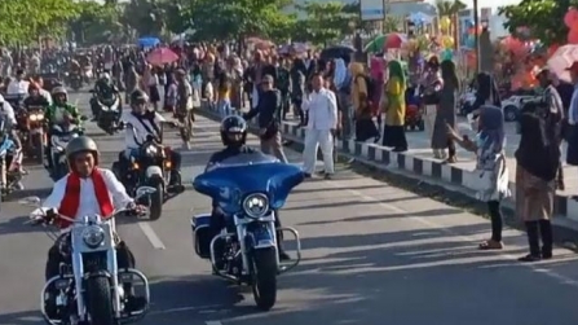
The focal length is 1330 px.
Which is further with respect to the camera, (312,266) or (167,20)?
(167,20)

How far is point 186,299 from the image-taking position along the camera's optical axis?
1057 centimetres

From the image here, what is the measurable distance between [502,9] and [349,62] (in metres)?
8.10

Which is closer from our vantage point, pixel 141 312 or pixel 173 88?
pixel 141 312

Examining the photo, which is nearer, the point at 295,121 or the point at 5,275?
the point at 5,275

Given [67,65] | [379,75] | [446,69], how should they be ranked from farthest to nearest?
1. [67,65]
2. [379,75]
3. [446,69]

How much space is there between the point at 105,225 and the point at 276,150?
10.3 m

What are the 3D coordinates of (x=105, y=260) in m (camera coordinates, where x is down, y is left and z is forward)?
(0.63, 1.18, 8.54)

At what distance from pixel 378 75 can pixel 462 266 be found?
538 inches

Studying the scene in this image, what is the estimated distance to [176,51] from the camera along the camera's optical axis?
46.7 m

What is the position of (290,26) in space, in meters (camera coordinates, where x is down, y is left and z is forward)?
(-5.51, -0.05, 54.04)

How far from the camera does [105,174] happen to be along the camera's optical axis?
8964 mm

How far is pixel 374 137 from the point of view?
80.3ft

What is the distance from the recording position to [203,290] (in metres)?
10.9

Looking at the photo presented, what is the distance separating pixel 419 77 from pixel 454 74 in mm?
10046

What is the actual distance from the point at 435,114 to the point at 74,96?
95.7 ft

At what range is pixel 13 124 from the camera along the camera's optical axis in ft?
59.1

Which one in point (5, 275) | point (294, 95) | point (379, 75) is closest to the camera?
point (5, 275)

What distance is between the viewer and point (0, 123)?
17.3 metres

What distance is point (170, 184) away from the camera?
15.5 m

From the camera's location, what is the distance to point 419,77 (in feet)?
95.8

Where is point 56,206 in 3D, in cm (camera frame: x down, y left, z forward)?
(29, 153, 872)

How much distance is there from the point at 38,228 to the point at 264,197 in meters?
5.84
